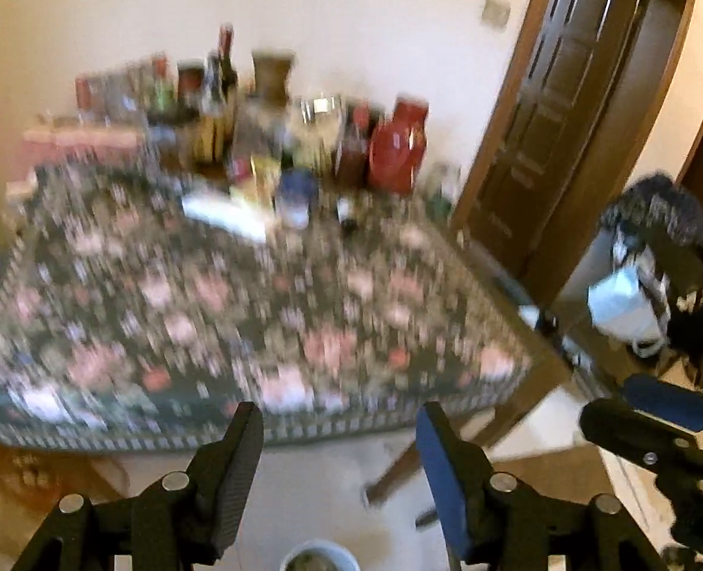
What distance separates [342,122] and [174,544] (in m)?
0.766

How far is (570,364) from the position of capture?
4.684ft

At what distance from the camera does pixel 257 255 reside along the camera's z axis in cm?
49.2

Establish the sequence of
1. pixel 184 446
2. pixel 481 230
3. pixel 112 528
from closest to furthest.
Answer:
pixel 112 528, pixel 184 446, pixel 481 230

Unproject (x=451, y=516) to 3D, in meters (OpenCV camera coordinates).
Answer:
(0.024, 0.052, 0.070)

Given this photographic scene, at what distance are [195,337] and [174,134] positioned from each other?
349 millimetres

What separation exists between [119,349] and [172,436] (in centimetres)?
10.9

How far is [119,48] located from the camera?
0.618 metres

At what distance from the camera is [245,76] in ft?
2.569

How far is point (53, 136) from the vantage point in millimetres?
482

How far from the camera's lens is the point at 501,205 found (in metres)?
1.985

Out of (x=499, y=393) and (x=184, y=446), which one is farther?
(x=499, y=393)

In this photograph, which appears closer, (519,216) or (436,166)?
(436,166)

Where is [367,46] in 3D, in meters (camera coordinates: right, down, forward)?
(0.044, -0.615, 0.806)

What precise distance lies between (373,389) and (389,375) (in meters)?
0.025

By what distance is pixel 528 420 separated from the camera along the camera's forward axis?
1.258 metres

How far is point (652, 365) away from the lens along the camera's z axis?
1.104 metres
